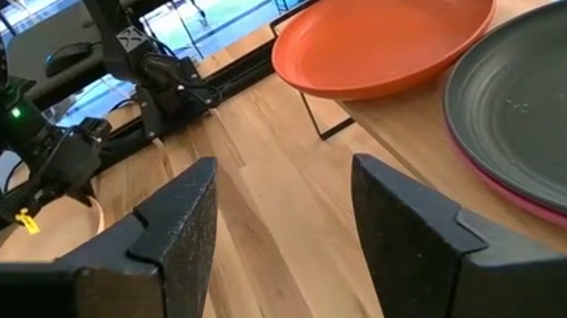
Is the left half of the image free of the part of the magenta pink plate located at x=550, y=217? yes
Which side should I shove the grey plate located at x=566, y=87 from, left or right, so it slides out of the frame across the closer side edge? left
